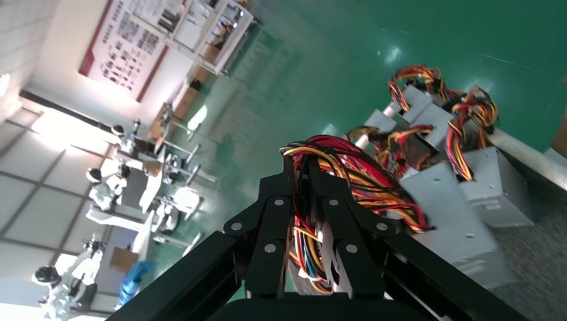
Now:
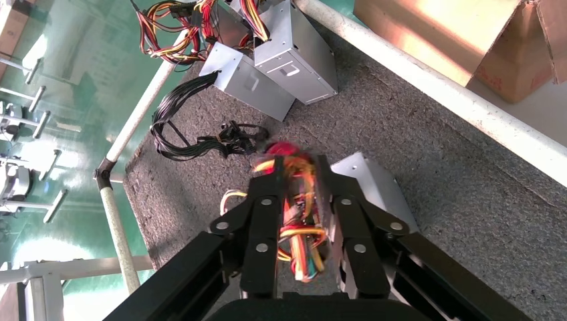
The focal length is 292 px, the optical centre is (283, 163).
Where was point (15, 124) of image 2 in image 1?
[175, 172]
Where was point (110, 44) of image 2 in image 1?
[254, 114]
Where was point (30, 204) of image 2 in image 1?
[174, 239]
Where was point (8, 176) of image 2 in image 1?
[165, 213]
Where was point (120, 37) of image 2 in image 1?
[263, 109]
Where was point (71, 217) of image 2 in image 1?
hidden
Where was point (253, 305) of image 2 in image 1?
on the gripper
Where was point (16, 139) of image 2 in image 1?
[173, 183]
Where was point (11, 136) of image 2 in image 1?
[171, 180]
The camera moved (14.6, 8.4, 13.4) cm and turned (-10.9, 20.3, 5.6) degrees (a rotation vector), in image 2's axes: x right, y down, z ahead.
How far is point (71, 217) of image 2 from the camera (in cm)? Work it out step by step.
Same point in image 1: hidden, so can't triangulate
Estimated depth ≈ 321.4 cm
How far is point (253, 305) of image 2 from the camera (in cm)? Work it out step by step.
Same point in image 1: it moves with the camera, so can't triangulate
Estimated depth ≈ 6.8 cm
